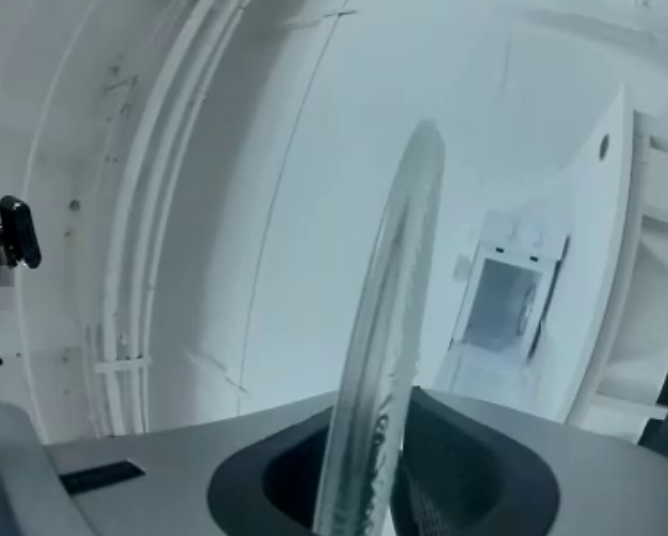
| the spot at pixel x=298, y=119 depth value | 1.50 m. |
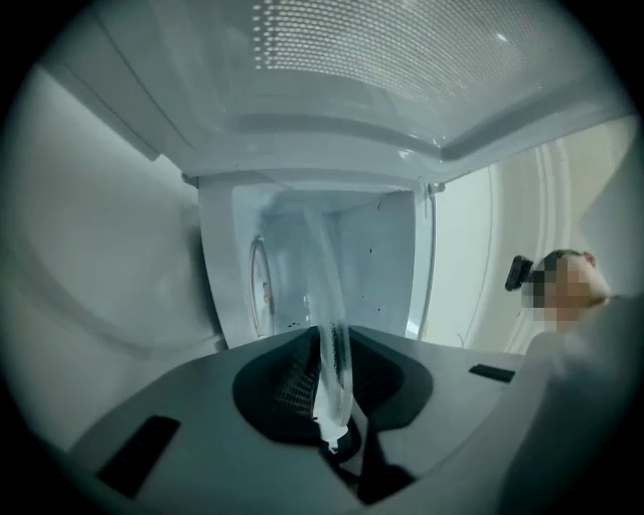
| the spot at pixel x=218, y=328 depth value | 0.13 m. |
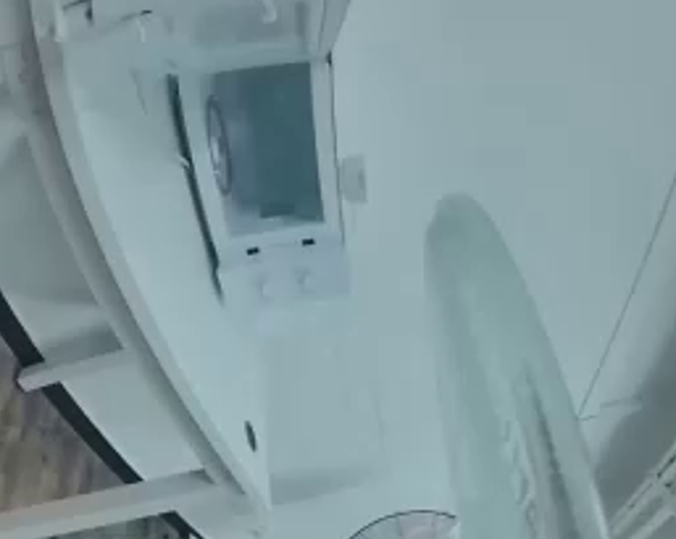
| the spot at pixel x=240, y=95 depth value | 0.91 m. |
